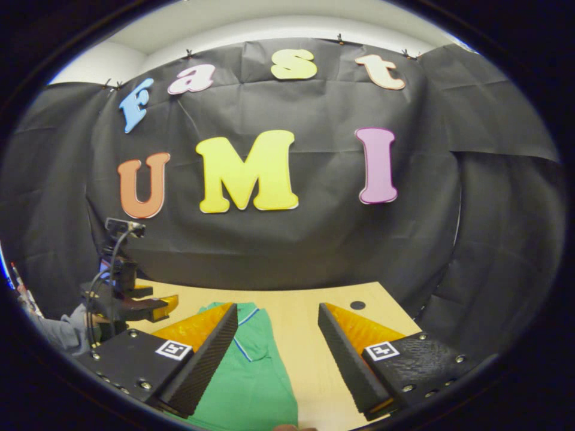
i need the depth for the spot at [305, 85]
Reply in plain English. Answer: Somewhere near 60.1 centimetres.
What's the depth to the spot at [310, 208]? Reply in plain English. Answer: 63.9 centimetres from the camera.
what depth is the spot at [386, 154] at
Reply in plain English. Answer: Close to 60.5 centimetres.
